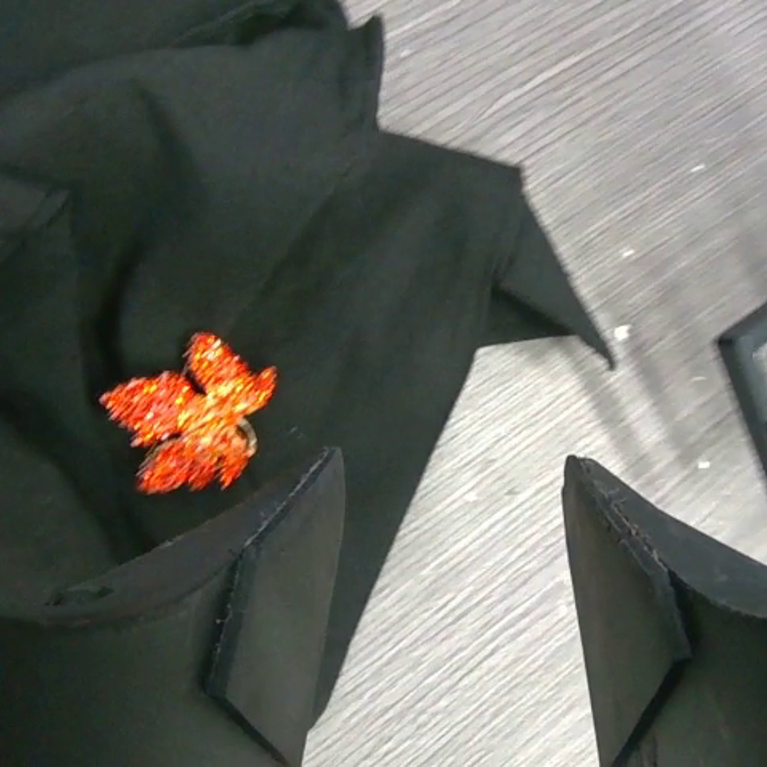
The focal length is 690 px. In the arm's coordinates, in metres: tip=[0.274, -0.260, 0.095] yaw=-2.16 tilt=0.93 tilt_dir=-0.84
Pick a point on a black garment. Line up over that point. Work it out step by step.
Black garment: at (178, 195)
Going straight down, the gripper lands at: (378, 446)
Offset right in the picture ≈ -0.057 m
Offset up in the picture ≈ 0.063 m
Picture right, in the arm's axes = (cos(yaw), sin(yaw)) = (cos(-2.16), sin(-2.16)) = (-0.556, -0.831)
Picture up, in the arm's axes = (-sin(yaw), cos(yaw)) = (0.831, -0.556)
Move = offset right × picture right + offset up × picture up = -0.057 × (-0.556, -0.831) + 0.063 × (0.831, -0.556) = (0.084, 0.012) m
New position = tip + move = (0.274, -0.260) + (0.084, 0.012) = (0.358, -0.248) m
Distance to move = √(0.084² + 0.012²) = 0.085 m
Lined up before the move (within 0.02 m)? 0.085 ≥ 0.02, so no
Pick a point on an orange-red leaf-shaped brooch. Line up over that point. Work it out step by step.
Orange-red leaf-shaped brooch: at (182, 419)
Going straight down, the gripper lands at: (378, 446)
Offset right in the picture ≈ -0.057 m
Offset up in the picture ≈ 0.009 m
Picture right, in the arm's axes = (cos(yaw), sin(yaw)) = (cos(-2.16), sin(-2.16)) = (-0.556, -0.831)
Picture up, in the arm's axes = (-sin(yaw), cos(yaw)) = (0.831, -0.556)
Move = offset right × picture right + offset up × picture up = -0.057 × (-0.556, -0.831) + 0.009 × (0.831, -0.556) = (0.039, 0.042) m
New position = tip + move = (0.274, -0.260) + (0.039, 0.042) = (0.313, -0.218) m
Distance to move = √(0.039² + 0.042²) = 0.057 m
Lined up before the move (within 0.02 m)? 0.057 ≥ 0.02, so no
